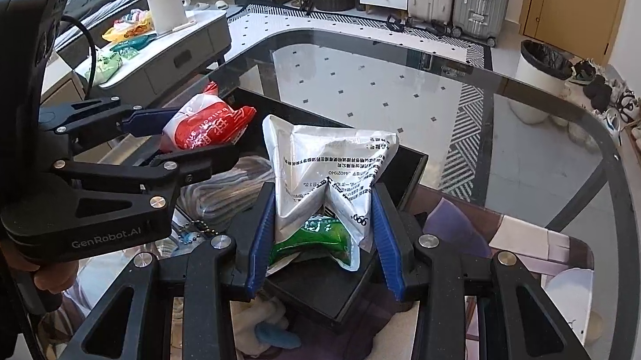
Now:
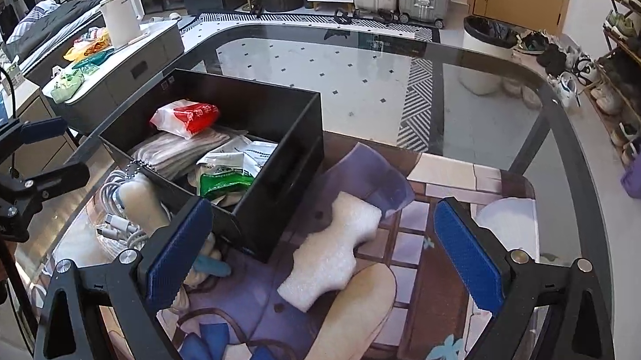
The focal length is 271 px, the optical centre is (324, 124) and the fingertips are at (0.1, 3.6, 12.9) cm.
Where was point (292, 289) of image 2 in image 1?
out of view
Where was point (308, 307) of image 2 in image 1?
out of view
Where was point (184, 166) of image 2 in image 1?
[243, 213]
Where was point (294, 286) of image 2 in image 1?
out of view
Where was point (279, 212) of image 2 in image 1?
[358, 279]
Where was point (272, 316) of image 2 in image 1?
out of view
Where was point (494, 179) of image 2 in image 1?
[564, 247]
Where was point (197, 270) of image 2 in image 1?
[262, 341]
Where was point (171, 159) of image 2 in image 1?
[227, 206]
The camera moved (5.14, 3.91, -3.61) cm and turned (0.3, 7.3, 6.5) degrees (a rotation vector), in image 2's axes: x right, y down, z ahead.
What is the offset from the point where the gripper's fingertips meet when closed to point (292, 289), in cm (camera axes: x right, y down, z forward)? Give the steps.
In image 1: out of view, so can't triangulate
Depth ≈ 14.6 cm
Right of the camera ≈ -2.0 cm
Down from the camera ≈ 10.4 cm
Offset = (right, down, depth) - fingertips = (-2.0, 10.4, 14.6) - (0.1, 3.6, 12.9) = (-2.1, 6.8, 1.7) cm
Would the fingertips close on that exact spot? no
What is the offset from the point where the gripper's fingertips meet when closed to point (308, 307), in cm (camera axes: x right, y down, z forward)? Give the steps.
In image 1: out of view, so can't triangulate
Depth ≈ 14.2 cm
Right of the camera ≈ -1.0 cm
Down from the camera ≈ 11.6 cm
Offset = (right, down, depth) - fingertips = (-1.0, 11.6, 14.2) - (0.1, 3.6, 12.9) = (-1.1, 8.0, 1.3) cm
Would the fingertips close on that exact spot? no
